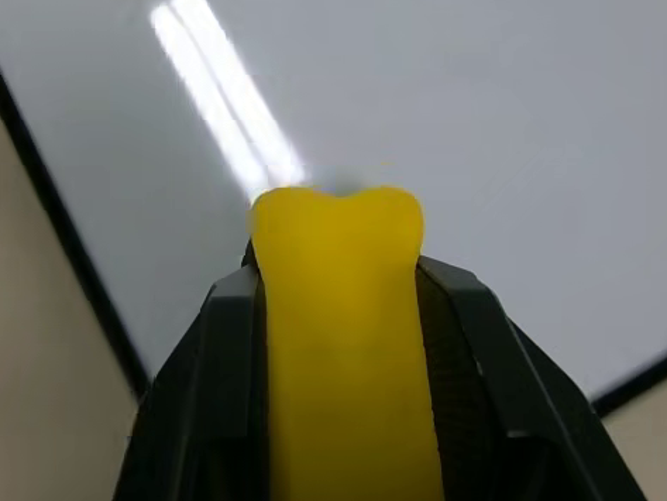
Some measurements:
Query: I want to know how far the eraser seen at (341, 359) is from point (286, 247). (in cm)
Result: Roughly 2.0 centimetres
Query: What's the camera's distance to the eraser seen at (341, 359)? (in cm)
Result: Roughly 8.4 centimetres
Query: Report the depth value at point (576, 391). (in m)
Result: Roughly 0.070 metres
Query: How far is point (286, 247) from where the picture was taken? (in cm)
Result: Roughly 9.1 centimetres
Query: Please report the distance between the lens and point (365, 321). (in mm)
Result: Roughly 88 millimetres
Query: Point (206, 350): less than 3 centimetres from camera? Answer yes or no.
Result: No
